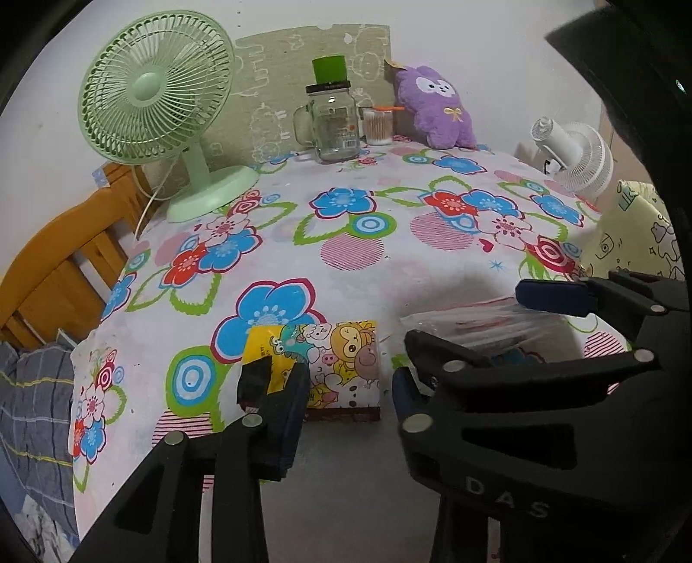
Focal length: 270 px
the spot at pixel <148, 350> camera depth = 0.171 meters.
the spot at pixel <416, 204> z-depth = 0.265 meters.
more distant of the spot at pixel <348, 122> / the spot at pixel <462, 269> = The spot at pixel <348, 122>.
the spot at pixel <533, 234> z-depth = 0.218 meters.
